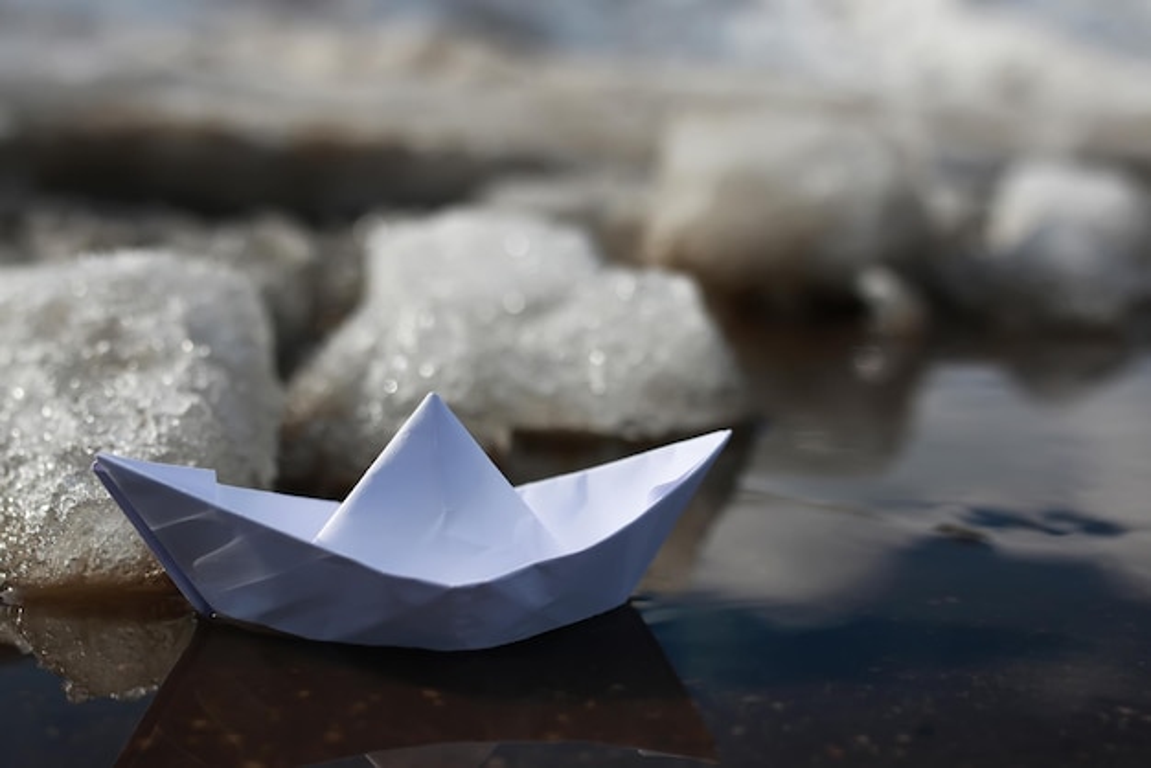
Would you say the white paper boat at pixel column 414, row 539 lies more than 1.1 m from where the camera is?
no
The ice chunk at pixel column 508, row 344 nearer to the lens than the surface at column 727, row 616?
no
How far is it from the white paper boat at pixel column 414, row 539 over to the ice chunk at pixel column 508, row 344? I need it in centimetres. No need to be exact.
roughly 30 cm
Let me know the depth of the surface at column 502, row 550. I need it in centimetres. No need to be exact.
roughly 55 cm
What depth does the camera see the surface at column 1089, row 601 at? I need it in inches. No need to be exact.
roughly 24 in
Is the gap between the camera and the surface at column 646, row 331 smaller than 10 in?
no
